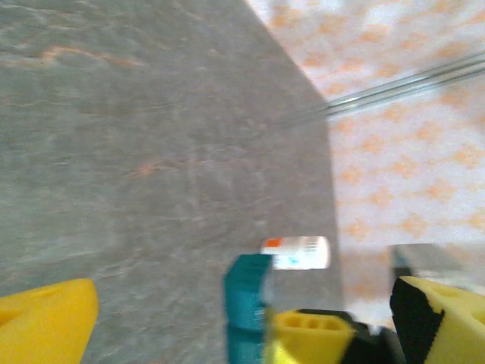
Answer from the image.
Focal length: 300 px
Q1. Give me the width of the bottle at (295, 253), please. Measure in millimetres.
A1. roughly 42 mm

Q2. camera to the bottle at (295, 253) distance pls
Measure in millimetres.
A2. It's roughly 384 mm from the lens.

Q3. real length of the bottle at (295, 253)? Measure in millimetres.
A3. Somewhere around 93 mm.

